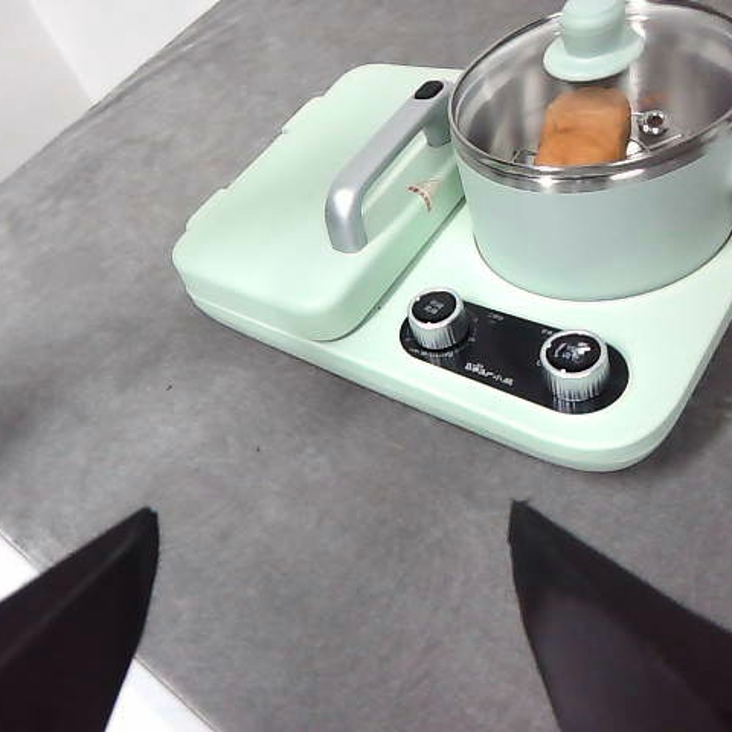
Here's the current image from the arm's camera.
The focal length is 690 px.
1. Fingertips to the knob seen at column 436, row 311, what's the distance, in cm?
Roughly 28.8 centimetres
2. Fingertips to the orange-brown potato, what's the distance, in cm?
Roughly 30.8 centimetres
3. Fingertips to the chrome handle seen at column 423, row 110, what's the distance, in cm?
Roughly 37.6 centimetres
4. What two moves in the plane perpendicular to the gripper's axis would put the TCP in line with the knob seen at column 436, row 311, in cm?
Right: 6.0 centimetres / down: 4.4 centimetres
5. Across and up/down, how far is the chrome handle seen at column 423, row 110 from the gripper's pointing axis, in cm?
Right: 5.8 centimetres / up: 6.4 centimetres
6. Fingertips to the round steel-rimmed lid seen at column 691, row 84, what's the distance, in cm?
Roughly 37.0 centimetres
